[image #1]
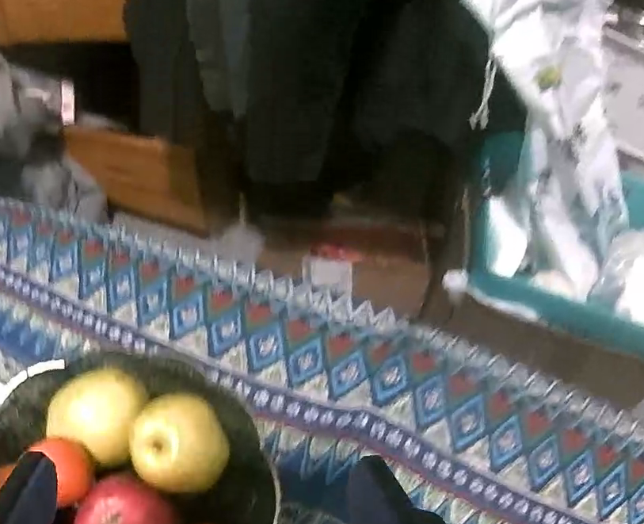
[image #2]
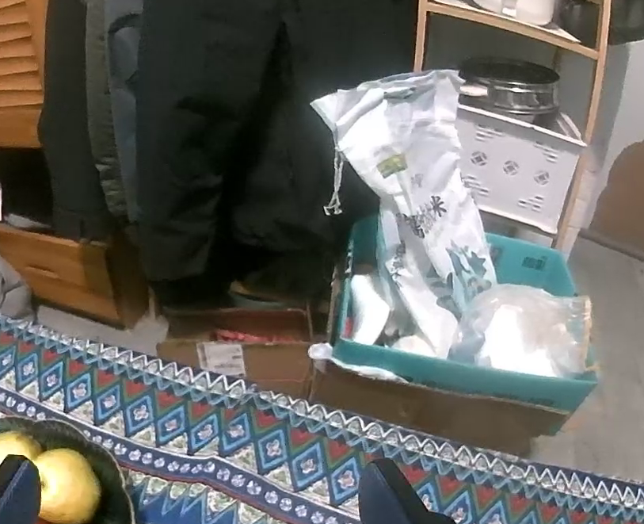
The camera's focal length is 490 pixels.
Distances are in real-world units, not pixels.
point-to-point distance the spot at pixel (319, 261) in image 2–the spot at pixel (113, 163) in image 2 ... 33cm
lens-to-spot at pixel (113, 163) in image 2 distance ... 63cm
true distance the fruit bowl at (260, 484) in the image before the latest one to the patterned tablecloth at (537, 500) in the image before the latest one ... 21cm
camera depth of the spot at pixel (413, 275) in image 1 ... 74cm
